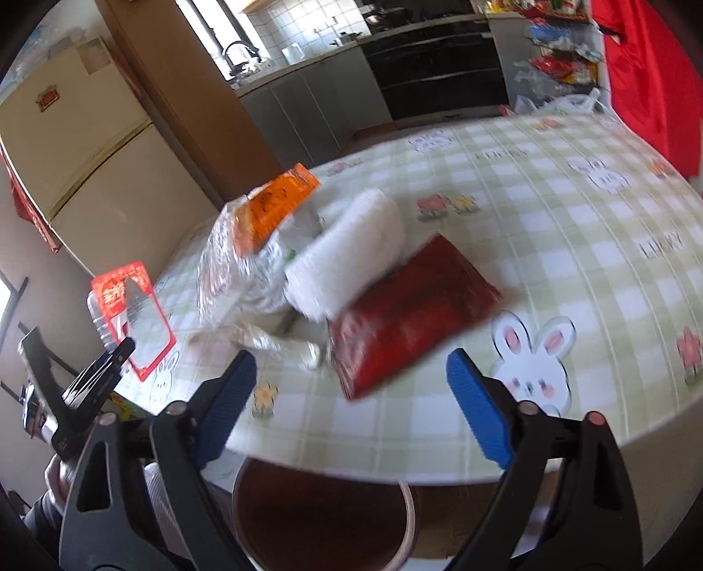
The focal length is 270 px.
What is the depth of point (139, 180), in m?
0.593
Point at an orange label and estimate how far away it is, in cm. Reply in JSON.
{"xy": [273, 207], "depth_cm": 26.9}
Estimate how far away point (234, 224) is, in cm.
27.7
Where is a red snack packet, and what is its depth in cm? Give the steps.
Pixel: (413, 316)
Opposite edges: (374, 283), (429, 352)
Apparent size = sqrt((429 - 374)^2 + (352 - 283)^2) = 88 px
Physical size ≈ 7.4 cm
Depth = focal length * physical size / apparent size = 270 * 7.4 / 88 = 22.7 cm
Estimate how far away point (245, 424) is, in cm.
23.2
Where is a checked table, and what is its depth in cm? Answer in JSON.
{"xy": [571, 246], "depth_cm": 20.6}
